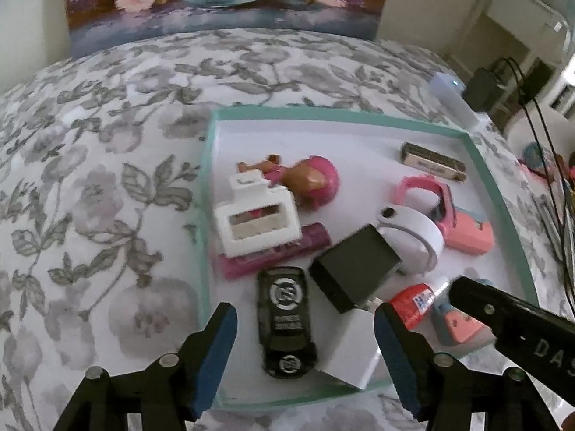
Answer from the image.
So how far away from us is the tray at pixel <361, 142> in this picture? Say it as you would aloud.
Twenty-six centimetres
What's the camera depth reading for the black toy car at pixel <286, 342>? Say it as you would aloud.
Fifteen centimetres
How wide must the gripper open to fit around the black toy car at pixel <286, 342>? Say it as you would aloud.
Three centimetres
